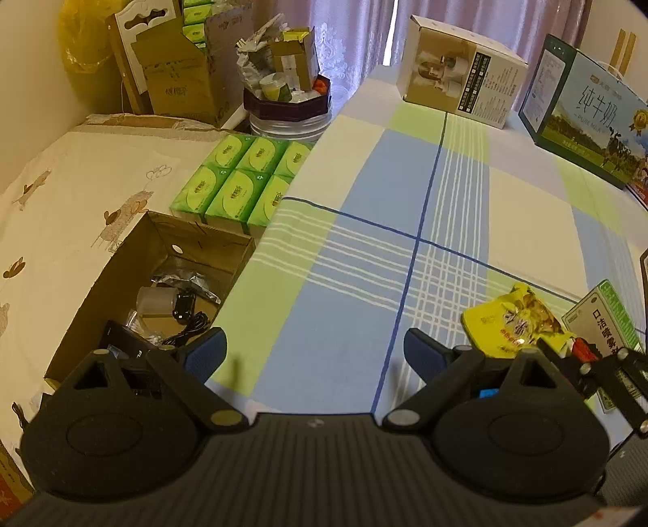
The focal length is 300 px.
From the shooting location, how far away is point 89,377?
0.222ft

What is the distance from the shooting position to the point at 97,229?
1.950 ft

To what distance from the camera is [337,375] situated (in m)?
0.184

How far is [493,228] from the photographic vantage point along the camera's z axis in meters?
0.271

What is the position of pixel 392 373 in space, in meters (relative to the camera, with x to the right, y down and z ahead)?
(0.051, 0.076, 0.187)

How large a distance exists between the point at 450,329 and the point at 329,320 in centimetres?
9.2

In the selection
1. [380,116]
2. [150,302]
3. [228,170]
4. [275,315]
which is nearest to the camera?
[275,315]

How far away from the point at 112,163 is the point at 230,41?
548mm

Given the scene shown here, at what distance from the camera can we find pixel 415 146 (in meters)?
0.341

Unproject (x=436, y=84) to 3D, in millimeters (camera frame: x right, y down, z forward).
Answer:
(183, -264, 377)

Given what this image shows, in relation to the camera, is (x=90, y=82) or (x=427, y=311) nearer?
(x=427, y=311)

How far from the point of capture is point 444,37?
0.314 m

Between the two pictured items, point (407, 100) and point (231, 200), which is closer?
point (407, 100)

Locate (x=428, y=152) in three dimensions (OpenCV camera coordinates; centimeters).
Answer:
(13.7, -13.0, 33.7)

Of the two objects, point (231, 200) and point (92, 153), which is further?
point (92, 153)

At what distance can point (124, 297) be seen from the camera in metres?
0.433

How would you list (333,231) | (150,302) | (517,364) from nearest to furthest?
(517,364) → (333,231) → (150,302)

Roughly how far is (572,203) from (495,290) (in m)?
0.257

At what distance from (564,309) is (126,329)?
567 mm

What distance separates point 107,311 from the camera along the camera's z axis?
1.300 feet

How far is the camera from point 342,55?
1.223 m

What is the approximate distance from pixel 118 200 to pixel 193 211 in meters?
0.336
